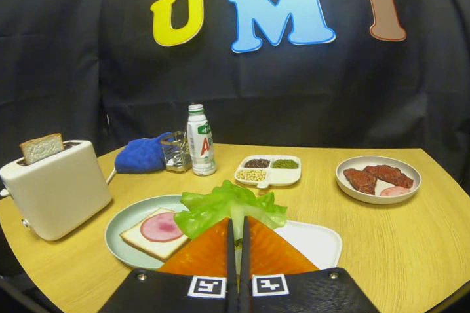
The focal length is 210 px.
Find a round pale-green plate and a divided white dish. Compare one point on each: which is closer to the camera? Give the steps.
Round pale-green plate: pixel (122, 222), depth ≈ 32.3 cm
Divided white dish: pixel (269, 170), depth ≈ 53.6 cm
Depths: 32.3 < 53.6
Closer: round pale-green plate
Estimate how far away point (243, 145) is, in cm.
80.0
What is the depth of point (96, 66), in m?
1.007
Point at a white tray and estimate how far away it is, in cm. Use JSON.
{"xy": [319, 241], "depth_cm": 27.5}
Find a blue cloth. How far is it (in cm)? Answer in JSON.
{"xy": [142, 154], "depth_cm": 59.1}
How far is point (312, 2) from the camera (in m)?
0.537
